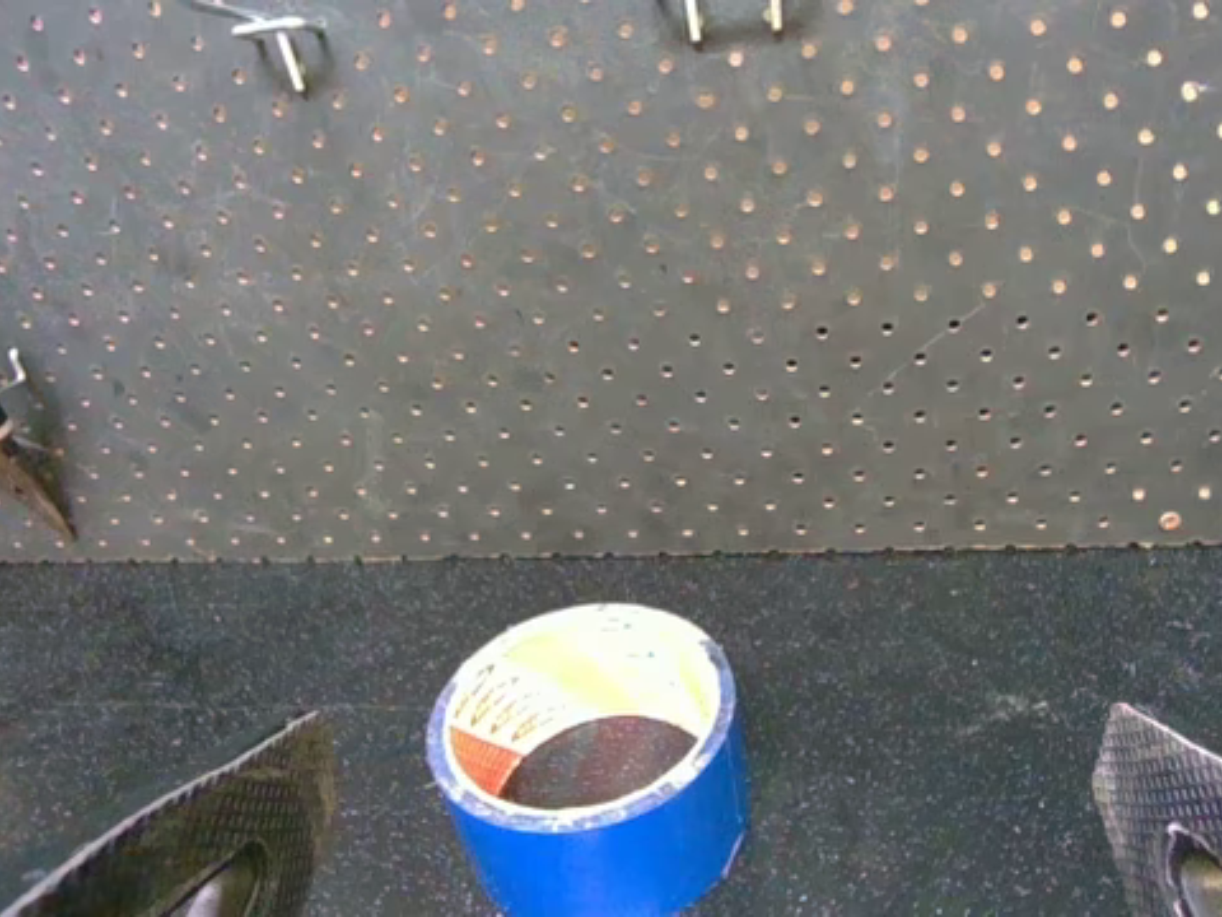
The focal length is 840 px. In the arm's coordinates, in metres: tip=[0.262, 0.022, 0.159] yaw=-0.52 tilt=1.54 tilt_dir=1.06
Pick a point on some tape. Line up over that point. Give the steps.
Tape: pixel (586, 750)
Going straight down, the gripper lands: below the picture
Offset right in the picture: about -0.065 m
Offset up in the picture: about 0.131 m
Picture right, in the arm's axes = (cos(yaw), sin(yaw)) = (cos(-0.52), sin(-0.52)) = (0.868, -0.497)
Picture up, in the arm's axes = (-sin(yaw), cos(yaw)) = (0.497, 0.868)
Move = offset right * picture right + offset up * picture up = -0.065 * (0.868, -0.497) + 0.131 * (0.497, 0.868) = (0.009, 0.146) m
Goal = tip + move = (0.262, 0.022) + (0.009, 0.146) = (0.271, 0.168) m
Distance to move = sqrt(0.009^2 + 0.146^2) = 0.146 m
Already lined up (within 0.02 m)? 0.146 >= 0.02, so no
